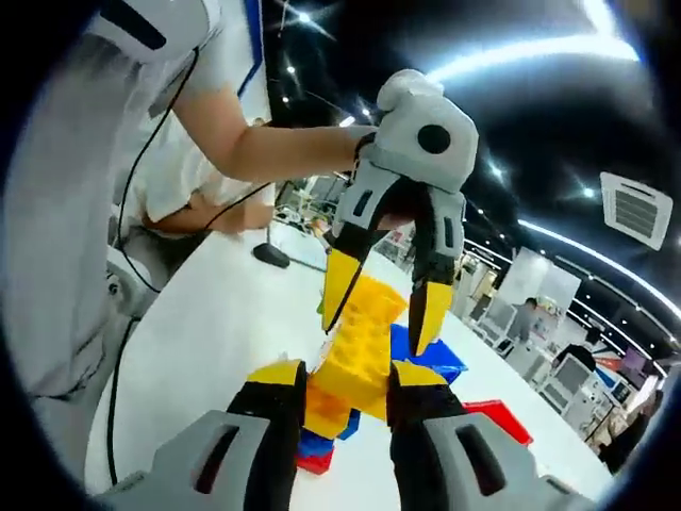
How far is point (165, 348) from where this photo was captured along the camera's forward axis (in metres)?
0.169

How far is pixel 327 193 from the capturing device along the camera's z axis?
5.685m

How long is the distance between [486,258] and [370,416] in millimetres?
5676

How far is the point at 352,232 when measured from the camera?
14.1cm

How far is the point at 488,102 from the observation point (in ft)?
5.298

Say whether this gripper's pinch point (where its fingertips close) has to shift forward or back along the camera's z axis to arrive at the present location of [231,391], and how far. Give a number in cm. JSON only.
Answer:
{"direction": "forward", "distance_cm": 5.3}

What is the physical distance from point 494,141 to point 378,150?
10.233ft

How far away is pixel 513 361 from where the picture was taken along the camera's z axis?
6.800 ft

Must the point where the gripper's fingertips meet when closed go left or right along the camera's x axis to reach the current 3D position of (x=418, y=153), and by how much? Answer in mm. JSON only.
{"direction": "right", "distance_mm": 39}

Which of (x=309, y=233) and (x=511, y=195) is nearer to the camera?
(x=309, y=233)

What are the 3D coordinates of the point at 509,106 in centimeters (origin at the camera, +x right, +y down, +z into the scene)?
(169.4, -156.5, 145.8)

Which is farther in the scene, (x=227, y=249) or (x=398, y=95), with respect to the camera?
(x=227, y=249)

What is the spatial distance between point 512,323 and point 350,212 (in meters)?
2.904

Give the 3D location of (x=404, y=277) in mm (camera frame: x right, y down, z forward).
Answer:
(372, 124, 1386)

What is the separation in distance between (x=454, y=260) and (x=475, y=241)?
224.23 inches

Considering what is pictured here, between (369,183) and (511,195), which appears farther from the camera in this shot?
(511,195)

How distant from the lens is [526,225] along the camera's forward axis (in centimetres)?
332.2

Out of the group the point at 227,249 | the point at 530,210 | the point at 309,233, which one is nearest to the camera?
the point at 227,249

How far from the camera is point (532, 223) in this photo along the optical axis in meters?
3.154

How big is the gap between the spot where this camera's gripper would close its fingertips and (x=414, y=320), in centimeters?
3.5

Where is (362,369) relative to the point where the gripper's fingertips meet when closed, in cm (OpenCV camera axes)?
(-0.4, -0.5, -3.5)

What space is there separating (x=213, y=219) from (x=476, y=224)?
562.3 centimetres

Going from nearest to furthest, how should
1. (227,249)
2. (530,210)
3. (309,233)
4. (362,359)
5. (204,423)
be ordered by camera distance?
(204,423) < (362,359) < (227,249) < (309,233) < (530,210)

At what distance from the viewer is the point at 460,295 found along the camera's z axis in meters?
1.309

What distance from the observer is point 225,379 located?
19.0 cm

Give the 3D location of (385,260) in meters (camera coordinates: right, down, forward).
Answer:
(0.296, 0.020, 1.657)

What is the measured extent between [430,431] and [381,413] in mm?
50
